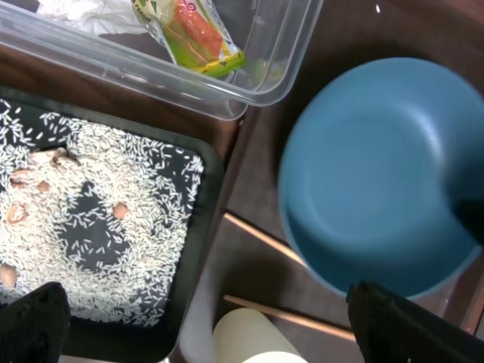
Input: Looking at this image, is the gripper to the left of the dark-blue bowl at (392, 155)? Return JSON.
Output: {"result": true}
Input: If the gripper travels 30 centimetres the way it's pointing, do its fingertips stop short of the point level with the dark-blue bowl at (392, 155)? Return JSON.
Output: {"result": false}
